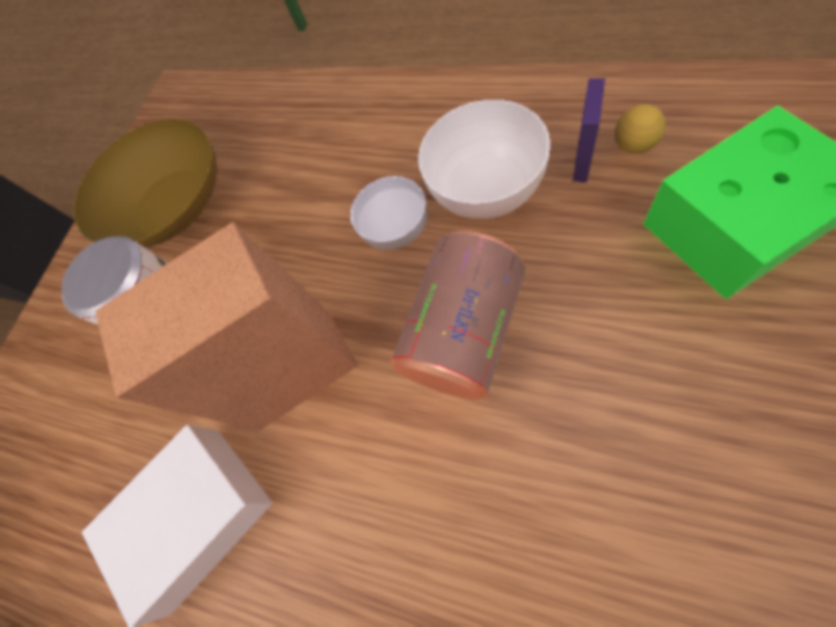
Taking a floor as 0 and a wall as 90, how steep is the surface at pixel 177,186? 0°
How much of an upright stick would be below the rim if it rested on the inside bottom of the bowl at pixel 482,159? 5 centimeters
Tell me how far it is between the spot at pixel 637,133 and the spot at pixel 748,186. 10 centimeters
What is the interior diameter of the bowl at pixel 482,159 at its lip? 11 centimeters
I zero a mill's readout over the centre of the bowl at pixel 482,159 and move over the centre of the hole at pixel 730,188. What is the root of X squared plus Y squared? 18 centimeters
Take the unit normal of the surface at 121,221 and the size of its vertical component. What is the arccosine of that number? 35°
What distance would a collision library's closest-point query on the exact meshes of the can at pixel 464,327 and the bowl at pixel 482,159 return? 3 centimeters
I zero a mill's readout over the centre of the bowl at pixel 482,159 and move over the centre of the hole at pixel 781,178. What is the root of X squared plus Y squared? 21 centimeters
